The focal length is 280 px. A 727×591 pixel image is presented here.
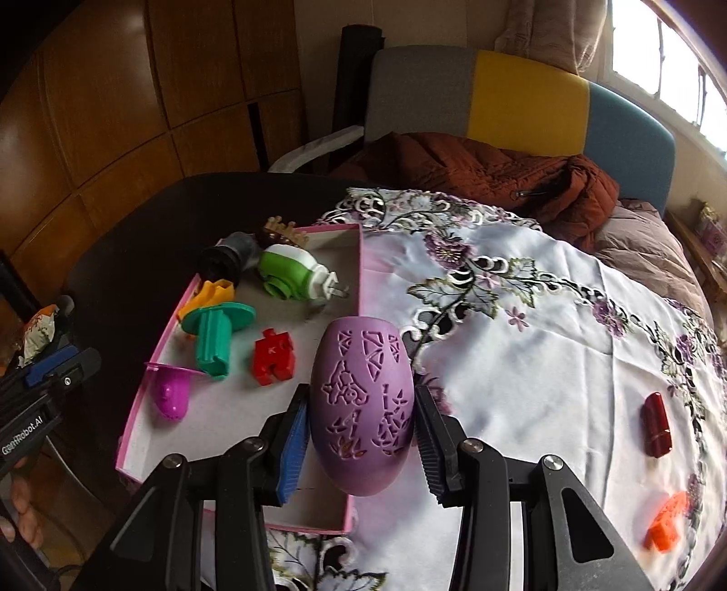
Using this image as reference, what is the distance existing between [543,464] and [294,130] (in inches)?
59.49

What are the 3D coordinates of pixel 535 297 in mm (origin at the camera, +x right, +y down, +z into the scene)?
(193, -23, 267)

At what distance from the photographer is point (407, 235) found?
33.8 cm

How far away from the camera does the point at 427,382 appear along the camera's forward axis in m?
0.214

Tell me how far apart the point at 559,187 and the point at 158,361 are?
0.770 metres

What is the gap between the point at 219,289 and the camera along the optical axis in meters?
0.256

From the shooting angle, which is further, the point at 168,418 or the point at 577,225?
the point at 577,225

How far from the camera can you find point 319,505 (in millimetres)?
153

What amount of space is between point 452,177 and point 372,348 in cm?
56.8

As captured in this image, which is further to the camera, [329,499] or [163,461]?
[329,499]

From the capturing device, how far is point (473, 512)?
5.1 cm

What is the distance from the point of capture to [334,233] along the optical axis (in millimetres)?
317

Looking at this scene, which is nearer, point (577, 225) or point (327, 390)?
point (327, 390)

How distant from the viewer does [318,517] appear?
14.7cm

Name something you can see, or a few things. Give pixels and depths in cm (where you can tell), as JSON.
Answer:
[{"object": "purple egg", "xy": [362, 412], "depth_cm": 9.6}, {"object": "pink tray", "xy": [354, 273]}]

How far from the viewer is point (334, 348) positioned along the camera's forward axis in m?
0.110

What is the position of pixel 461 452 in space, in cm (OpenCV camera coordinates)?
(3.1, 4.1, 7.5)

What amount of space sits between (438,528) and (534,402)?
0.128 metres
